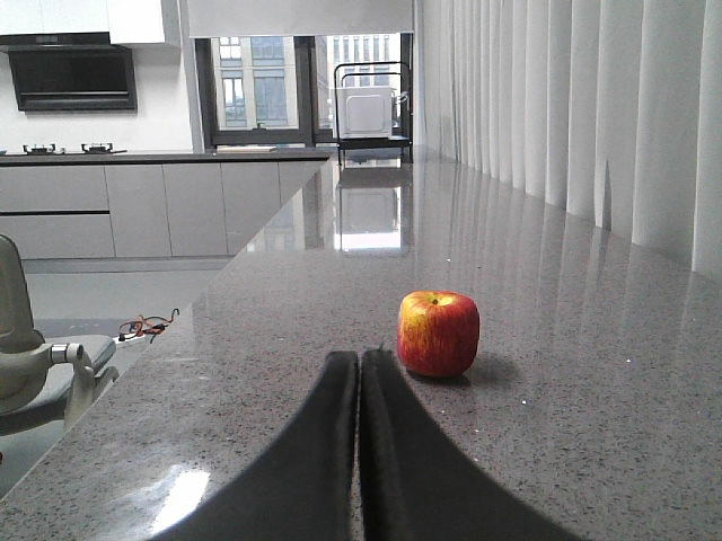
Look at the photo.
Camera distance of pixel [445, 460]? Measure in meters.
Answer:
Roughly 0.08 m
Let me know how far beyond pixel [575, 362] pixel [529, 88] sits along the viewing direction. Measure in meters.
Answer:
Roughly 0.96 m
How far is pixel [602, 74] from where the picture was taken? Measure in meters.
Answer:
Roughly 1.01 m
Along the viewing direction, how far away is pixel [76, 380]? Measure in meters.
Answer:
Roughly 1.30 m
